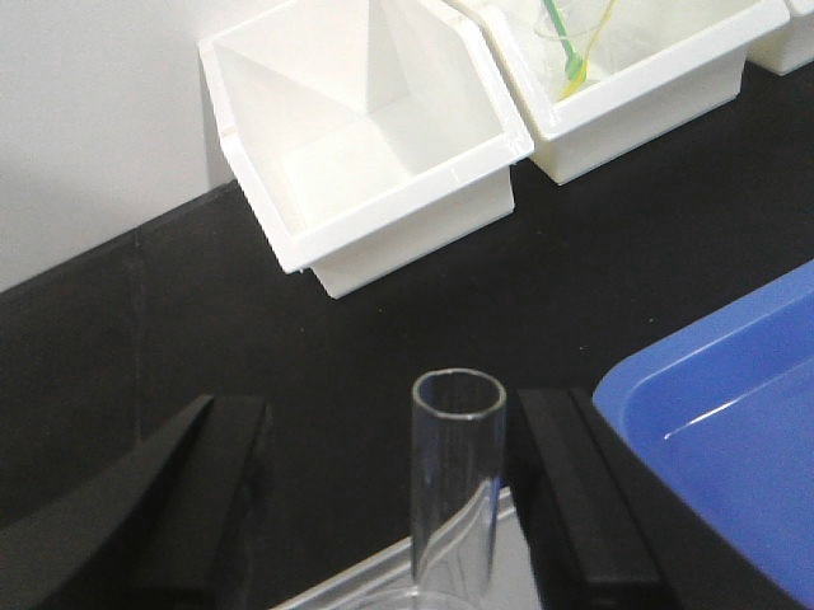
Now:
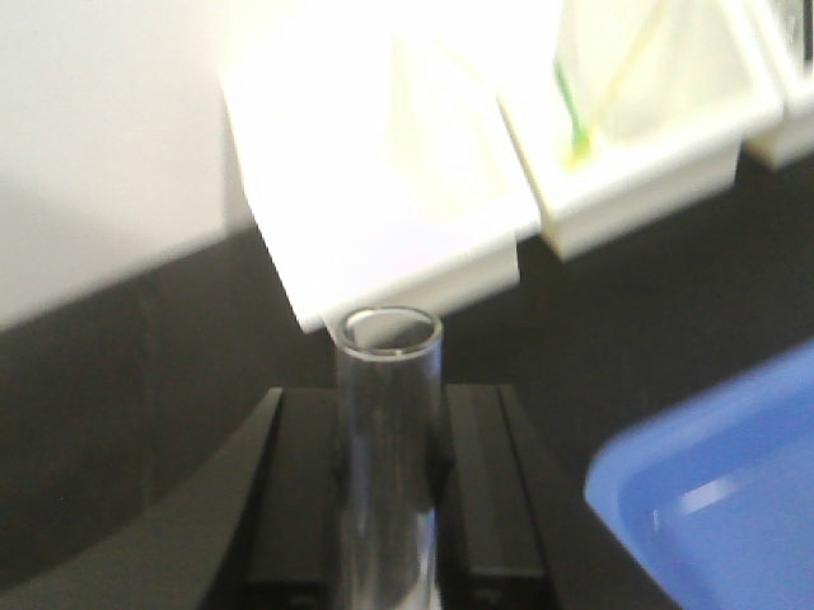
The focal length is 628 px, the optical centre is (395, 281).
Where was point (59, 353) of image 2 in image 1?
[46, 319]
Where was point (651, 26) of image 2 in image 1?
out of view
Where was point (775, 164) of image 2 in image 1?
[777, 72]
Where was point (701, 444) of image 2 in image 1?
[707, 361]
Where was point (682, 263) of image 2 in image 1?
[682, 181]
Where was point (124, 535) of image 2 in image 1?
on the gripper
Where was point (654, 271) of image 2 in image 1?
[653, 191]
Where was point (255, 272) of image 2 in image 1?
[240, 224]
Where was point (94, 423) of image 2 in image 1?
[85, 385]
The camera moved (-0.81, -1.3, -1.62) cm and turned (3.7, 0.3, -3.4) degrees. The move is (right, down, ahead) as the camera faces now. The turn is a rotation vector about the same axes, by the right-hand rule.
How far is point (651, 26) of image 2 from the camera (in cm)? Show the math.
Same point in image 1: out of view, so can't triangulate
Depth by eye: about 43.7 cm
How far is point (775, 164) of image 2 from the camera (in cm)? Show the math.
Same point in image 1: (777, 72)
Lens distortion: small
Without the rotation = (777, 72) rotated by (-3.7, -0.3, 3.4) degrees = (776, 139)
Disparity in y = 139 - 164 = -25 px
Pixels from centre = 139 - 281 = -142 px
Depth = (focal length * move down - pixels from centre * move ahead) / disparity = (628 * (-1.3) - (-142) * (-1.62)) / (-25) = (-816.4 - 230.04) / (-25) = -1046.44 / (-25) = 41.9 cm
